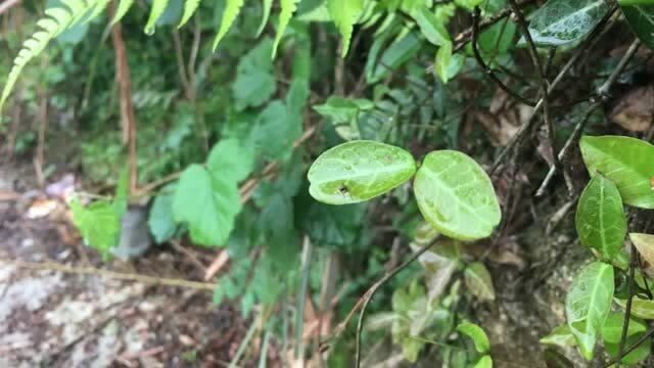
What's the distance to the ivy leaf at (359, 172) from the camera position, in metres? around 0.391 metres
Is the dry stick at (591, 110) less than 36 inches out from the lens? yes
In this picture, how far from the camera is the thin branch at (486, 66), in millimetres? around 434 millimetres
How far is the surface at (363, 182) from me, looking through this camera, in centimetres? around 38.9 centimetres
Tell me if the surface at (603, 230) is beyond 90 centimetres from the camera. no
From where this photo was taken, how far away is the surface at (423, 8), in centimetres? around 47.6 centimetres
